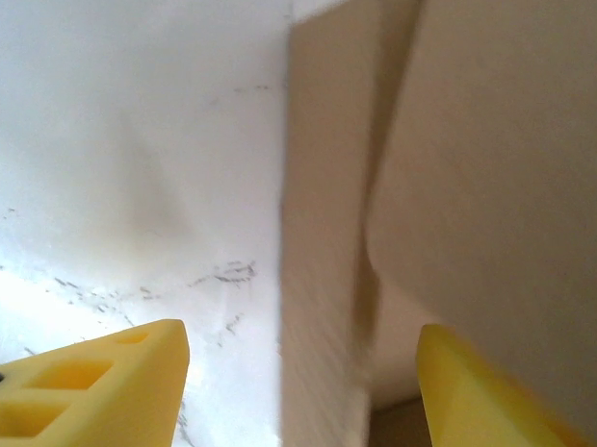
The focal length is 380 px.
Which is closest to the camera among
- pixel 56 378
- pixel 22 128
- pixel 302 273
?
pixel 56 378

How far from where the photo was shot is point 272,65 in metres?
0.107

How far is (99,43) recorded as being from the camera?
0.090 metres

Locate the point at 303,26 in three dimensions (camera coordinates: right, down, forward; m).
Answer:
(0.001, -0.054, 0.102)

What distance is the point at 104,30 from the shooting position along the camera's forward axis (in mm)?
90

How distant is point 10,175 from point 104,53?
0.125 ft

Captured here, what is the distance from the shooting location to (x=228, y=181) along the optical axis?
113mm

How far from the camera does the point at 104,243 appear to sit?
0.346ft

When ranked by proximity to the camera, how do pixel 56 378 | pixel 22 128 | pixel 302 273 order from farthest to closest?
pixel 302 273 → pixel 22 128 → pixel 56 378

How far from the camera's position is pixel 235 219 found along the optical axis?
118mm

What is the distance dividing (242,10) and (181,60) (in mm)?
21

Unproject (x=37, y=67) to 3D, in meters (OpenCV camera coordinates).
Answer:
(-0.061, -0.036, 0.087)

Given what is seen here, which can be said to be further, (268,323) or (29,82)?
(268,323)

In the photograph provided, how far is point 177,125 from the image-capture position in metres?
0.103

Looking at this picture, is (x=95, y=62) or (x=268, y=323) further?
(x=268, y=323)

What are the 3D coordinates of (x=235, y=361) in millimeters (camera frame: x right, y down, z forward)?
(-23, 50, 136)

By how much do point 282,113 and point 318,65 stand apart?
20mm

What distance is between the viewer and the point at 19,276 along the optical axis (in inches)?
3.94

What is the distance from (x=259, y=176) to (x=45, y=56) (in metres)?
0.060

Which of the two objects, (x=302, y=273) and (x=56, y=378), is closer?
(x=56, y=378)

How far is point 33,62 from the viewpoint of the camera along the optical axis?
8.7 cm

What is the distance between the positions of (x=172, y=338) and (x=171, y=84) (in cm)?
6.5

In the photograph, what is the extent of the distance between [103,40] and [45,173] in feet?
0.118
